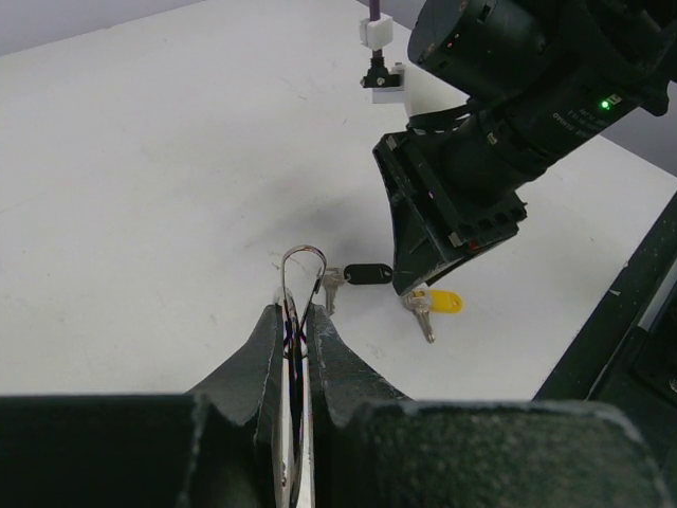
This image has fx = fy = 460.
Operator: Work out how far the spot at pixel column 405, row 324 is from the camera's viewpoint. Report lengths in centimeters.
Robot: The distance between the lens and the spot at pixel column 405, row 324 is 40.9 cm.
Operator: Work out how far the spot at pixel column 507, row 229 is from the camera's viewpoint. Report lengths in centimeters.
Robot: The distance between the lens and the spot at pixel column 507, row 229 is 32.5 cm.
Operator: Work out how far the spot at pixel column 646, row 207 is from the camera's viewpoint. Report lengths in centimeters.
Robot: The distance between the lens and the spot at pixel column 646, row 207 is 57.6 cm.
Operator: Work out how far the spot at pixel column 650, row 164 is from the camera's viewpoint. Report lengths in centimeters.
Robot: The distance between the lens and the spot at pixel column 650, row 164 is 63.7 cm.
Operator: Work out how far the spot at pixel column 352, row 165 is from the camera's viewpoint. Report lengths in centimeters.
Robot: The distance between the lens and the spot at pixel column 352, row 165 is 52.8 cm.
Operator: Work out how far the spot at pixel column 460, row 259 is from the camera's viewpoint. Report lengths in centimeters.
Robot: The distance between the lens and the spot at pixel column 460, row 259 is 34.1 cm.
